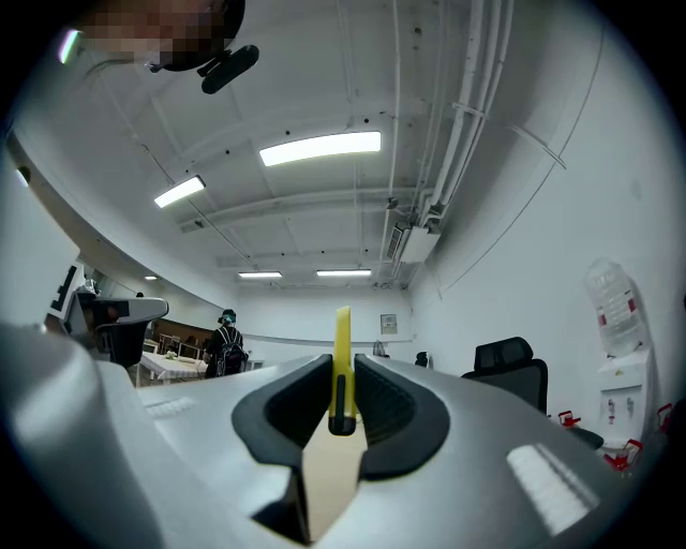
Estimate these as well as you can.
Report the depth value at the point at (x=397, y=298). Use a full sentence.
Answer:
The z-distance from the camera to the point at (x=397, y=298) is 4.95 m.
The point at (x=451, y=294) vs the point at (x=242, y=150): is the first one farther from the camera?
Answer:
Yes
the depth at the point at (x=303, y=248)? Use a full sentence.
Answer:
From the lens, the point at (x=303, y=248) is about 3.90 m away.
Compute the depth of the point at (x=429, y=160) in camera coordinates. Use a full sentence.
Answer:
The point at (x=429, y=160) sits 1.69 m from the camera.
How far is the point at (x=262, y=273) beyond the point at (x=325, y=205) as seen from the camera? Use a full sentence.
Answer:
Taking the point at (x=325, y=205) as the reference, the point at (x=262, y=273) is farther away by 1.07 m.
Between the point at (x=262, y=273) and the point at (x=429, y=160), how far is it? Use a full sentence.
Answer:
A straight line from the point at (x=429, y=160) to the point at (x=262, y=273) would be 4.02 m long.
what is distance between the point at (x=242, y=150) and the point at (x=397, y=298)
Use a full sentence.
Answer:
The distance separating the point at (x=242, y=150) and the point at (x=397, y=298) is roughly 5.21 m.
